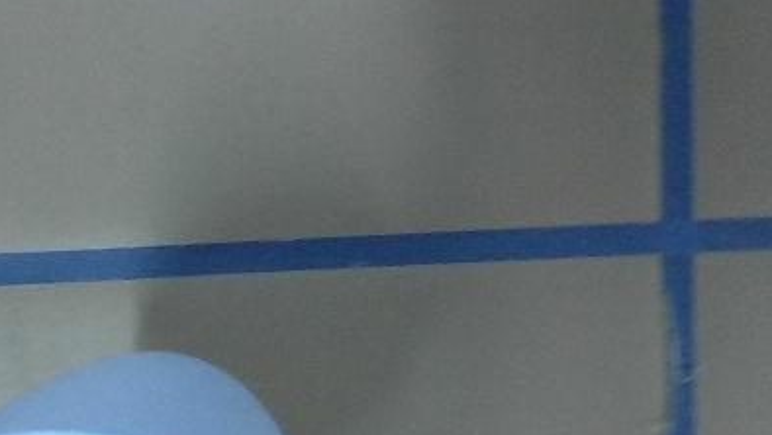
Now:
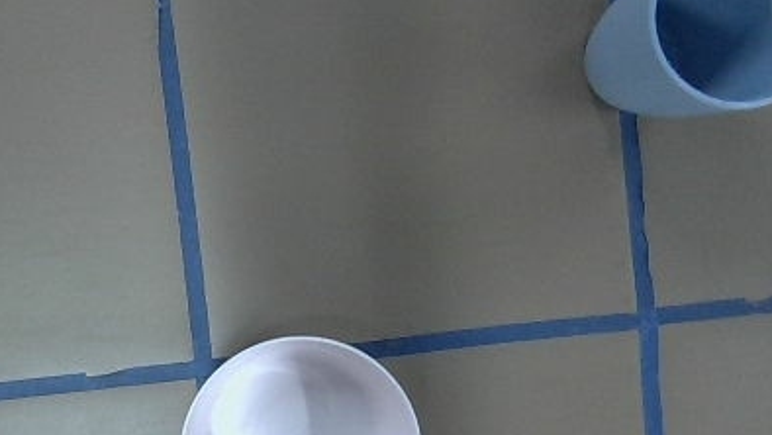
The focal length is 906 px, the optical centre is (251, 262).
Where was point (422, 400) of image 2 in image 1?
out of view
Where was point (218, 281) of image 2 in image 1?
out of view
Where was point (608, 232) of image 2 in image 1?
out of view
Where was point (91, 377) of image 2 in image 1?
out of view
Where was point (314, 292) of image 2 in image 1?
out of view
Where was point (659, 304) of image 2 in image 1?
out of view
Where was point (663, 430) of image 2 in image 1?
out of view
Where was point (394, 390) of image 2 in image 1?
out of view
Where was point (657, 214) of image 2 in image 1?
out of view
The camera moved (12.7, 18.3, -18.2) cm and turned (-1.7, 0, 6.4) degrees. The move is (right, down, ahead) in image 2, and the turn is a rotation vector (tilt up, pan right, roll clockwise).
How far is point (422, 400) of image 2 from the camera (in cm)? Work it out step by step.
In image 1: out of view, so can't triangulate
Depth by eye ≈ 48.3 cm
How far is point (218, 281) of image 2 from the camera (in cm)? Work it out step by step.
In image 1: out of view, so can't triangulate
Depth by eye ≈ 48.0 cm
